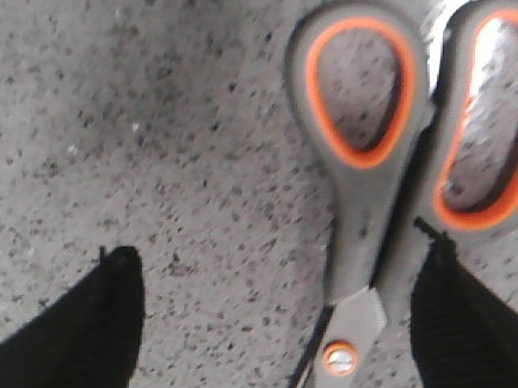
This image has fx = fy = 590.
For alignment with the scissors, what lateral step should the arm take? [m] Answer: Right by 0.032 m.
